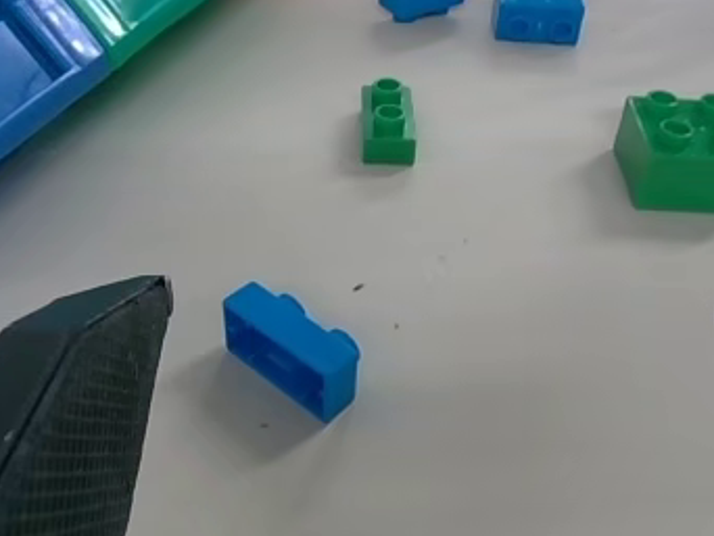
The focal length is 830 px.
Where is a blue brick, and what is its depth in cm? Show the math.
Location: (289, 349)
Edge pixels: (227, 296), (356, 394)
Apparent size = sqrt((356 - 227)^2 + (394 - 296)^2) = 162 px
Physical size ≈ 3.4 cm
Depth = focal length * physical size / apparent size = 830 * 3.4 / 162 = 17.4 cm
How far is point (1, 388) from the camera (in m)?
0.068
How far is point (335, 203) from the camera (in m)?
0.223
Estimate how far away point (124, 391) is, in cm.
8.6
